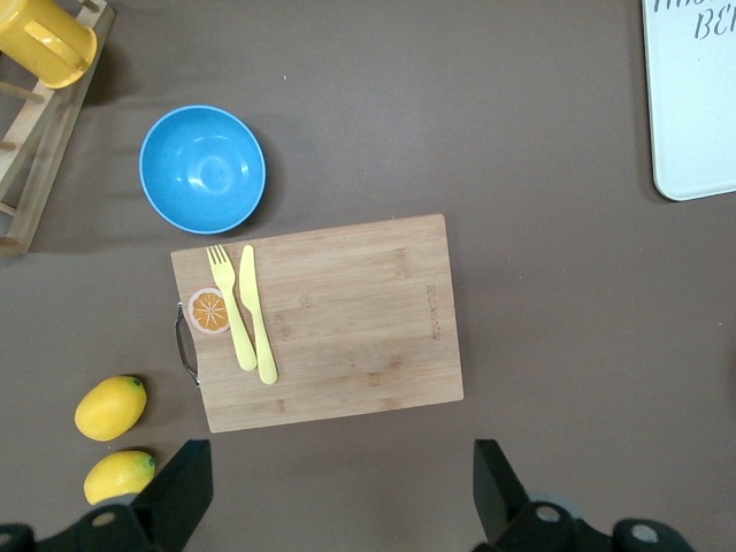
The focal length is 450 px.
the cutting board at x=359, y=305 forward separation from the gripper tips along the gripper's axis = 379 mm
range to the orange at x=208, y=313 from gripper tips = 418 mm
